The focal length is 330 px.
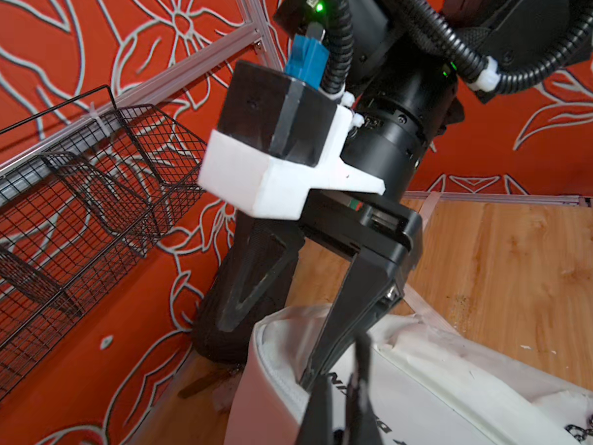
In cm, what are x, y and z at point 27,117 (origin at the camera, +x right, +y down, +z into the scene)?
(-32.7, -12.3, 44.8)

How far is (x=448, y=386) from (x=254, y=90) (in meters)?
0.187

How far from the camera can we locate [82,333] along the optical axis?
1.746 ft

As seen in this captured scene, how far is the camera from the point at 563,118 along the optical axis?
554mm

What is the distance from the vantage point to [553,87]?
20.99 inches

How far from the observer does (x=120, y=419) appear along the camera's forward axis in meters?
0.587

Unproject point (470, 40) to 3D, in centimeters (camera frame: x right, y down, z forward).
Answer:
(9.2, -9.0, 16.0)

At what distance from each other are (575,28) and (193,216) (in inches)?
24.48

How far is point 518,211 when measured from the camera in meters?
0.602

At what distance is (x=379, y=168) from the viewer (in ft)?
0.616

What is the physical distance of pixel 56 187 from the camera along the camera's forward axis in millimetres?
481

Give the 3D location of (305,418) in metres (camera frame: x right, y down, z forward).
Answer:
(0.003, 0.041, 0.078)

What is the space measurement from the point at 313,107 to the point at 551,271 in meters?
0.573

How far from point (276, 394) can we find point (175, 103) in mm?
554

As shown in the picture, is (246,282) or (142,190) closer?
(246,282)

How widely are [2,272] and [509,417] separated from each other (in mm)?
529

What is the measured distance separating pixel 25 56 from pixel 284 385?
49.6cm

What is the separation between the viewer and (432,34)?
15.7cm

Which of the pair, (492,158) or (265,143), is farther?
(492,158)

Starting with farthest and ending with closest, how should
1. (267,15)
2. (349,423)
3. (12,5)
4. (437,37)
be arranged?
(267,15), (12,5), (437,37), (349,423)

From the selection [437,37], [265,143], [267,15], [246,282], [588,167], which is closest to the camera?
[265,143]

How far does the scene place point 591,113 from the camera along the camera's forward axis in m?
0.527

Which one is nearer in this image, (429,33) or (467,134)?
(429,33)
